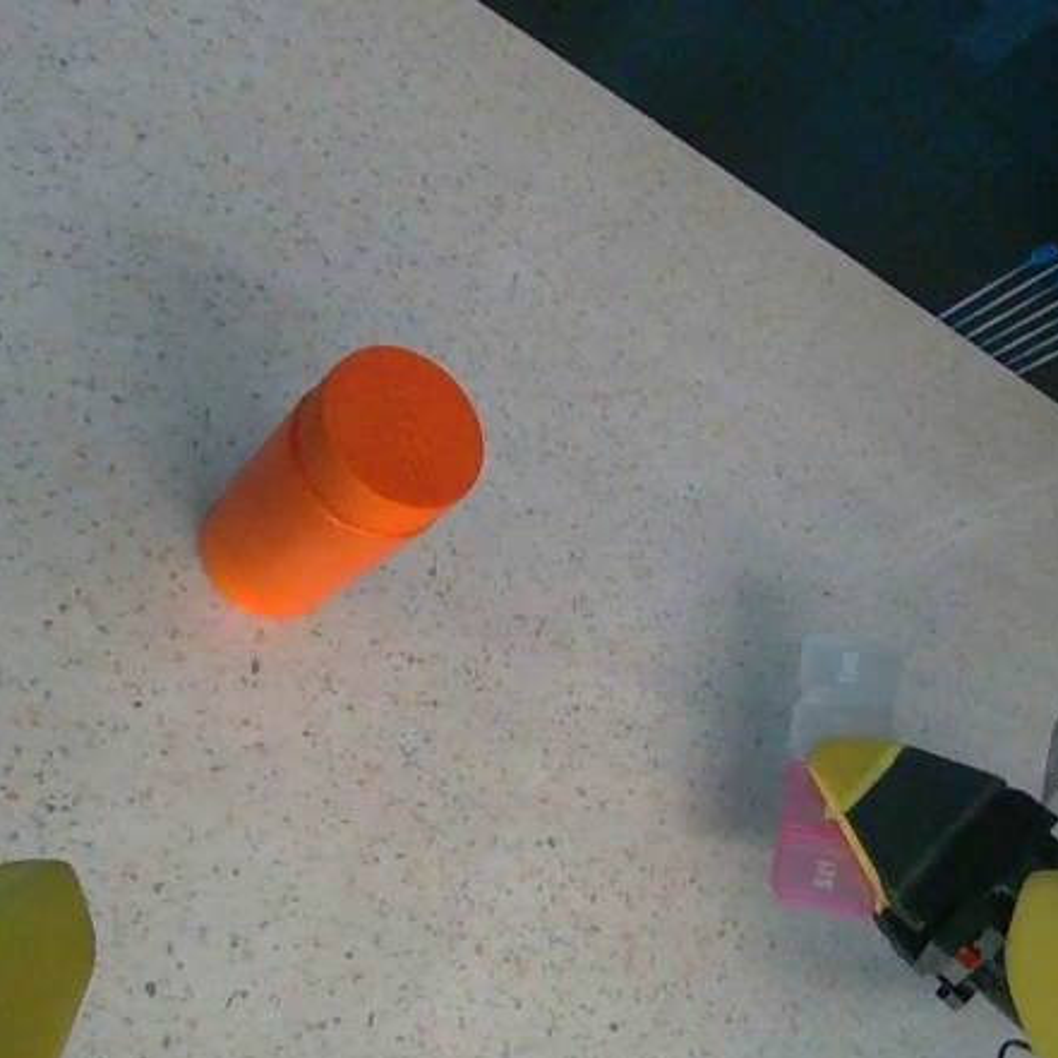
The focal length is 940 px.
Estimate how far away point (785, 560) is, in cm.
51.9
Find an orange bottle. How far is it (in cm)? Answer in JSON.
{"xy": [375, 454], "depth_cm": 25.1}
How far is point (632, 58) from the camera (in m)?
0.547
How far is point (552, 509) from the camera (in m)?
0.430
